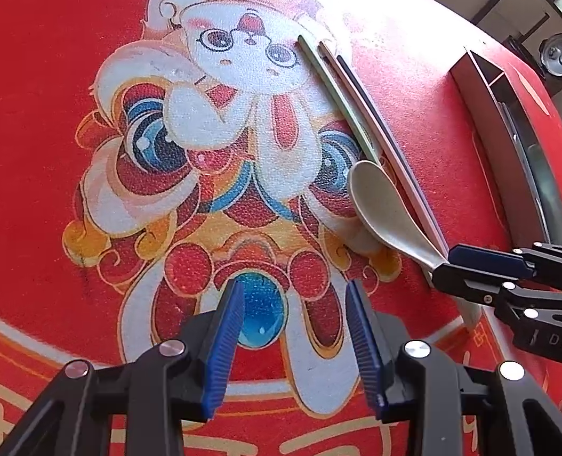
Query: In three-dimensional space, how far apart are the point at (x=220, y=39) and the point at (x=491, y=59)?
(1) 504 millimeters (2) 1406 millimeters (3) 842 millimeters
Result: 1
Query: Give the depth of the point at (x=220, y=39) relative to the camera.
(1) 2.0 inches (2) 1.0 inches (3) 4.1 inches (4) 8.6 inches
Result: 4
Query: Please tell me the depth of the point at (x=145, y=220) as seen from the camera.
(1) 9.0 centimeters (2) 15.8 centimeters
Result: 2
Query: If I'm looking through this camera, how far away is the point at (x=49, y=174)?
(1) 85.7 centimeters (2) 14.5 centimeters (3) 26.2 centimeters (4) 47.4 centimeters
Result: 2
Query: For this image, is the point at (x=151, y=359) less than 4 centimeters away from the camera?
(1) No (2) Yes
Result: 1
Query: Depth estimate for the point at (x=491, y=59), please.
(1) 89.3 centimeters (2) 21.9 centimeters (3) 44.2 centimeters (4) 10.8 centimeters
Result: 3
